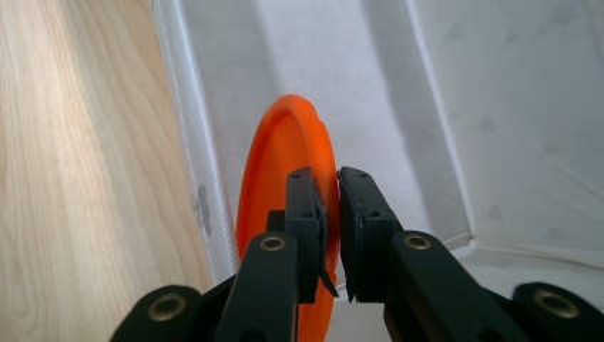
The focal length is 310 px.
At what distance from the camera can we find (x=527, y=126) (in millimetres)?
277

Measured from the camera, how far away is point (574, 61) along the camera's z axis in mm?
234

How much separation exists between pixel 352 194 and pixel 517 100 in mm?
271

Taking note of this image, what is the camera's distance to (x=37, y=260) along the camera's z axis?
0.809 ft

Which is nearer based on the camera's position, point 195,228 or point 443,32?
point 195,228

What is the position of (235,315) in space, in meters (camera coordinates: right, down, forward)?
(-0.011, 0.024, 0.051)

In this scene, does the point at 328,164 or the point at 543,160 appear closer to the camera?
the point at 328,164

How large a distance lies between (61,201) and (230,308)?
0.276 m

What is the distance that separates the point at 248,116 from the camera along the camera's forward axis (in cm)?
30.5

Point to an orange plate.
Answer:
(281, 177)

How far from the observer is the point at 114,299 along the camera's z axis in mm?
257

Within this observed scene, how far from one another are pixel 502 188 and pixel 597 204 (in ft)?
0.253

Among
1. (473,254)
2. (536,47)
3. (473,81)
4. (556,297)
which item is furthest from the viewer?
(473,254)

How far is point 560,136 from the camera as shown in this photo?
0.254m

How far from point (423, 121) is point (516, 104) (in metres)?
0.092

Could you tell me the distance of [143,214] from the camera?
10.63 inches

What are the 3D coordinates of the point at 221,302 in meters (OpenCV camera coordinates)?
(-0.017, 0.028, 0.065)

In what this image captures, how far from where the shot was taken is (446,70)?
344 mm
